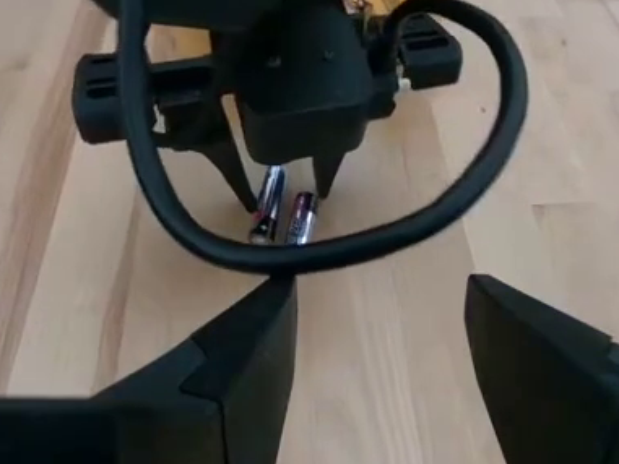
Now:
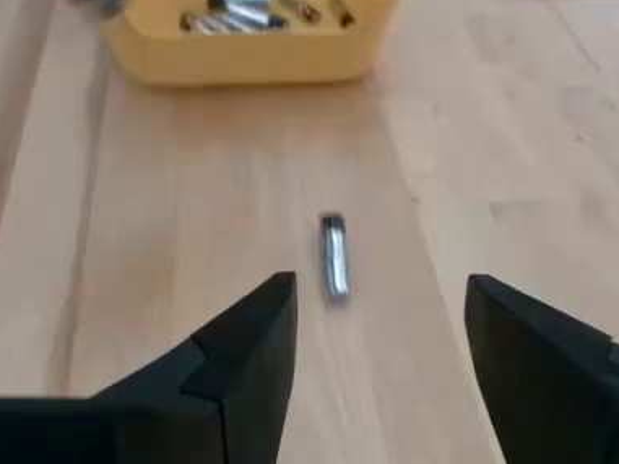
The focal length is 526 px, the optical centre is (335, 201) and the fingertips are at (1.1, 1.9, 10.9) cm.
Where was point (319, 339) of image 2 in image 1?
[357, 329]
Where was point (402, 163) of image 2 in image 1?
[447, 160]
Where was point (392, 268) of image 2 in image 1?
[432, 265]
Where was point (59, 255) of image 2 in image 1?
[113, 232]
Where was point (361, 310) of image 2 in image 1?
[401, 301]
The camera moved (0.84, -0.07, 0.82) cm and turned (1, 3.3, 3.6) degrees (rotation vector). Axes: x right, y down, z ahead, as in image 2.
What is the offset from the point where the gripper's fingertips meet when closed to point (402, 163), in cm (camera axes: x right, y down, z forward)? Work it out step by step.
Match in image 1: (447, 160)
Lens distortion: small
Corrected for the turn = (447, 160) rotated by (-1, -3.3, -3.6) degrees = (413, 164)
Disparity in x = 413 - 402 = 11 px
Pixels from centre = 413 - 335 = 78 px
Depth = (focal length × move right - pixels from centre × move ahead) / disparity = (526 × 0.84 - 78 × 0.82) / 11 = (441.84 - 63.96) / 11 = 377.88 / 11 = 34.4 cm
Right of the camera = (x - centre x) × depth / focal length = (402 - 335) × 34.4 / 526 = 4.4 cm
Down from the camera = (y - centre y) × depth / focal length = (163 - 201) × 34.4 / 526 = -2.5 cm
From the fingertips = (right, down, depth) - fingertips = (4.4, -2.5, 34.4) - (1.1, 1.9, 10.9) = (3.3, -4.4, 23.5) cm
Between the fingers? no
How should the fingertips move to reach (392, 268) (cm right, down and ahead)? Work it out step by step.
Match in image 1: (432, 265)
Lens distortion: small
Corrected for the turn = (432, 265) rotated by (-1, -3.3, -3.6) degrees = (405, 268)
Disparity in x = 405 - 392 = 13 px
Pixels from centre = 405 - 335 = 70 px
Depth = (focal length × move right - pixels from centre × move ahead) / disparity = (526 × 0.84 - 70 × 0.82) / 13 = (441.84 - 57.4) / 13 = 384.44 / 13 = 29.6 cm
Right of the camera = (x - centre x) × depth / focal length = (392 - 335) × 29.6 / 526 = 3.2 cm
Down from the camera = (y - centre y) × depth / focal length = (268 - 201) × 29.6 / 526 = 3.8 cm
From the fingertips = (right, down, depth) - fingertips = (3.2, 3.8, 29.6) - (1.1, 1.9, 10.9) = (2.1, 1.9, 18.7) cm
Between the fingers? no
